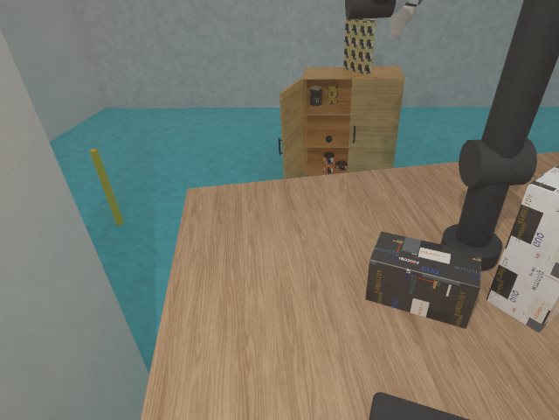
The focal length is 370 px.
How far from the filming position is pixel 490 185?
49.8 cm

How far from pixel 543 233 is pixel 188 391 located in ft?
1.461

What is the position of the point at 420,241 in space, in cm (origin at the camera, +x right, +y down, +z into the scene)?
(19.6, 4.3, 51.2)

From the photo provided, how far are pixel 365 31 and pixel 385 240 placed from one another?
1.779 metres

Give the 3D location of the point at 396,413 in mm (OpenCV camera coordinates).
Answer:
(121, 211, 384)

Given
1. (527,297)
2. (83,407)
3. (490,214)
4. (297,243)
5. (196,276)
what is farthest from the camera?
(83,407)

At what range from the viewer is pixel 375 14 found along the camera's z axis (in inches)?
23.33

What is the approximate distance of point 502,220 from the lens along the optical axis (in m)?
0.664

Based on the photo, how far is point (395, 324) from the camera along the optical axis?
491 mm

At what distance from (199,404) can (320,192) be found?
477mm

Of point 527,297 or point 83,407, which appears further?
point 83,407

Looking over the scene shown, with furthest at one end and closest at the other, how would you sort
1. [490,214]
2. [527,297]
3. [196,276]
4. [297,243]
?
1. [297,243]
2. [196,276]
3. [490,214]
4. [527,297]

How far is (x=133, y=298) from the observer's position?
1619mm

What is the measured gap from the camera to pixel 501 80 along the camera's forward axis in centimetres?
43.7

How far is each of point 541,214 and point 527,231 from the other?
2.7 centimetres

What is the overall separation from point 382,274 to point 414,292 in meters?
0.047

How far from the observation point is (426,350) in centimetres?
45.6

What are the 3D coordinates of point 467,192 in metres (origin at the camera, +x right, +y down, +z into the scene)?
(0.273, -0.025, 0.535)

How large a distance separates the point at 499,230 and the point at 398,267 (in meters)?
0.288

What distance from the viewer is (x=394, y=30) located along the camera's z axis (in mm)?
871

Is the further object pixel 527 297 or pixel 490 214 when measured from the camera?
pixel 490 214

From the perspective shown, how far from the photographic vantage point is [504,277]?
47.9 centimetres
